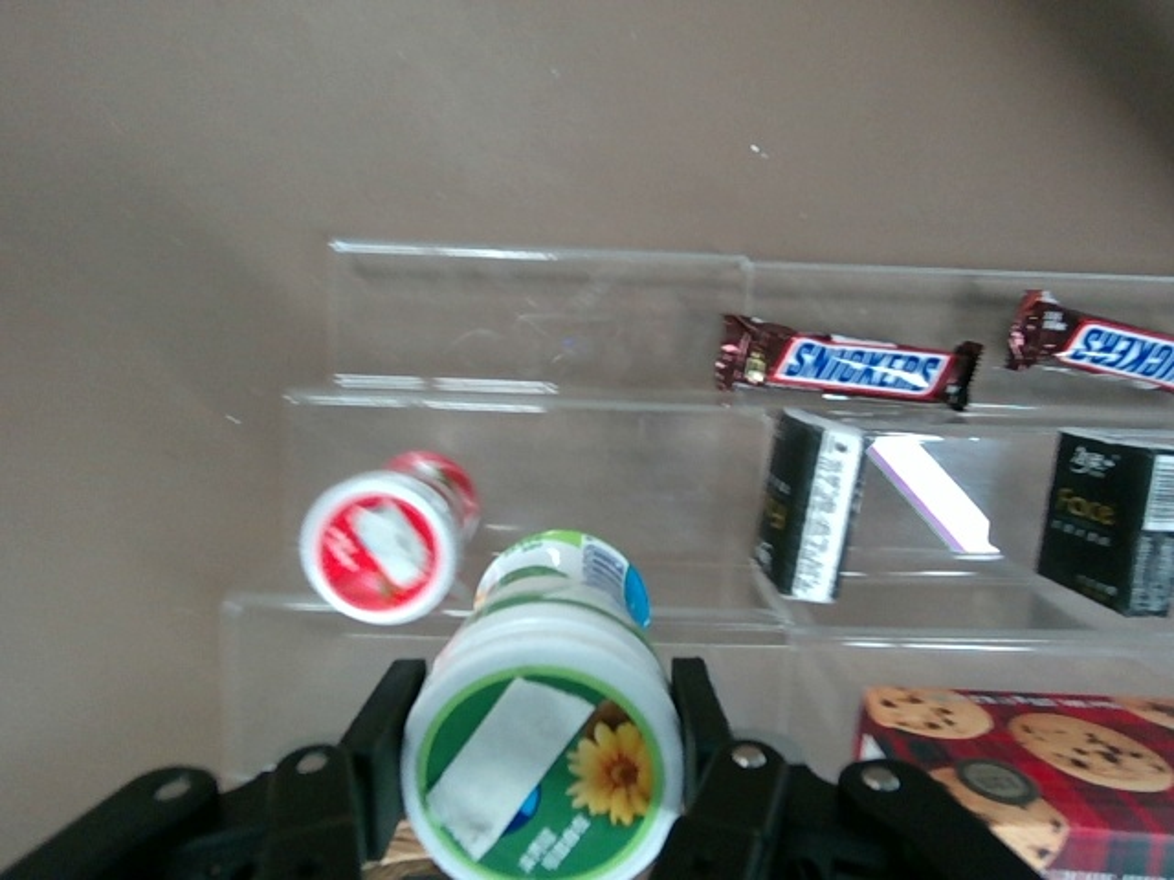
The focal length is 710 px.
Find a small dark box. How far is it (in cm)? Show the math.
Pixel: (1107, 545)
Edges: (1104, 604), (1113, 434)
Size in pixels = sqrt((1113 - 1104)^2 + (604 - 434)^2) = 170 px
Actual size: about 7.6 cm
Distance from the camera = focal length * actual size / size in pixels = 710 * 7.6 / 170 = 31.7 cm
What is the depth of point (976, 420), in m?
0.43
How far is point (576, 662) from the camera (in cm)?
13.1
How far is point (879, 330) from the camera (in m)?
0.43
